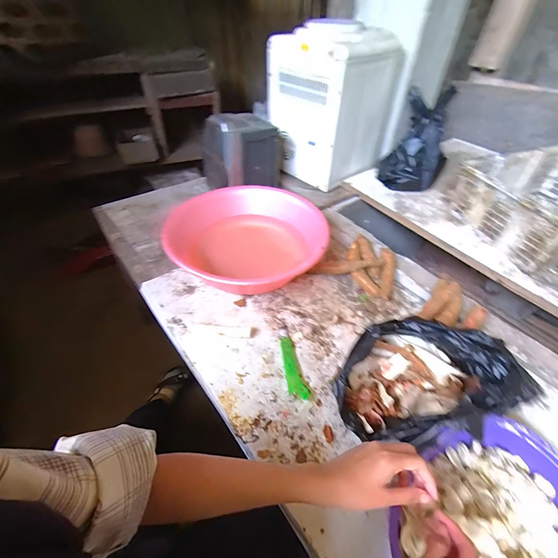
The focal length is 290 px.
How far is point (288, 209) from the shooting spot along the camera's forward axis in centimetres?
85.7

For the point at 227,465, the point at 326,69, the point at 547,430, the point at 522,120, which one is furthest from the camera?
the point at 522,120

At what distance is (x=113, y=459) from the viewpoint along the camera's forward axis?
0.268 m

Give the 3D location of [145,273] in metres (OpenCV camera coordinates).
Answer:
(-0.372, -0.016, 0.813)

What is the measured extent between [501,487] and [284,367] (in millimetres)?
380

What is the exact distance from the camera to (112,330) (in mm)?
1339

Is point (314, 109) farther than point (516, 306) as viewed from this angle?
No

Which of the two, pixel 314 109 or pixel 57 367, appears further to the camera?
pixel 57 367

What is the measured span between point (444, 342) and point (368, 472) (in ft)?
0.958

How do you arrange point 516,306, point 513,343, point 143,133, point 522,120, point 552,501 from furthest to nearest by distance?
1. point 143,133
2. point 516,306
3. point 522,120
4. point 513,343
5. point 552,501

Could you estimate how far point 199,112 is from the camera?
200.7cm

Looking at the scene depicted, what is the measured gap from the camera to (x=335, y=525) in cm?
43.2

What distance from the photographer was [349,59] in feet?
2.545

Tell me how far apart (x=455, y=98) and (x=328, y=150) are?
722mm

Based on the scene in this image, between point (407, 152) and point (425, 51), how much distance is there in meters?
0.321

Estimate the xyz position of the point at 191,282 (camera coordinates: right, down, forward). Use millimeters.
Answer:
(-230, 8, 773)

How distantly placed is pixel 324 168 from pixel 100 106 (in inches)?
70.32

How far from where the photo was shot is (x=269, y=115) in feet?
3.707

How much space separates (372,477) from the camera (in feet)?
1.055

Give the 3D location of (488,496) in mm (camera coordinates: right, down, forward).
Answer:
(298, 309, 415)

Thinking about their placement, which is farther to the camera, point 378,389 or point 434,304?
point 434,304

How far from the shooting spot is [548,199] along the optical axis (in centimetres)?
102.0

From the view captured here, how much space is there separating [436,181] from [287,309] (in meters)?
0.886
